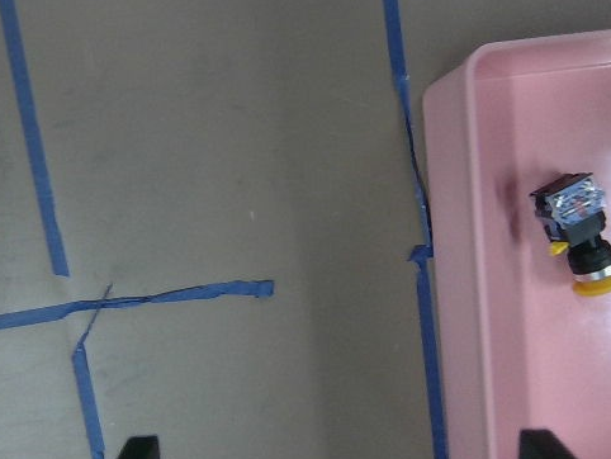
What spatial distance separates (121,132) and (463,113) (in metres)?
0.210

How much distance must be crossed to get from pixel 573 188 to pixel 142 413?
0.320m

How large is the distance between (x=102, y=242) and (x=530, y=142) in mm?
293

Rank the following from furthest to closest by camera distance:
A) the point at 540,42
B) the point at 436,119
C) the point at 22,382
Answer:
the point at 22,382, the point at 436,119, the point at 540,42

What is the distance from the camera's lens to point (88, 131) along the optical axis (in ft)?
1.218

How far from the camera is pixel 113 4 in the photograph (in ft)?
1.191

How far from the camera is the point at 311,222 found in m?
0.394

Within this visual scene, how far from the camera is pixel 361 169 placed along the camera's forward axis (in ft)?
1.290

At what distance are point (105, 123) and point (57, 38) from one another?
59mm

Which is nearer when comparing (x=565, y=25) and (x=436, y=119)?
(x=436, y=119)

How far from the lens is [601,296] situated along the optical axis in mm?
421

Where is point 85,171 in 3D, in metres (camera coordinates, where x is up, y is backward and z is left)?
(0.037, -0.374, 0.141)

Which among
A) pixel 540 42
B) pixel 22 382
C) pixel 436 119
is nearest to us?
pixel 540 42

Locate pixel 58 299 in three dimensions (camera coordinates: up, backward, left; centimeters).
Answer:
(-4.6, -38.3, 16.2)

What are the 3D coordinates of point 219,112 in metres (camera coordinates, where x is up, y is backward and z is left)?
(0.075, -0.378, 0.055)

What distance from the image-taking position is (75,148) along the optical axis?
0.372 metres

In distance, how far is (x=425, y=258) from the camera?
1.333 feet

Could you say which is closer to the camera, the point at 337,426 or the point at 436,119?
the point at 436,119

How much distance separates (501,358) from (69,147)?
0.325 meters

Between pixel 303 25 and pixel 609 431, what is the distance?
36.2 cm

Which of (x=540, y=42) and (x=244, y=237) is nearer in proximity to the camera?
(x=540, y=42)

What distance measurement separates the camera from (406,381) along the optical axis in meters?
0.416

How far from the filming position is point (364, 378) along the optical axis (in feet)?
1.353
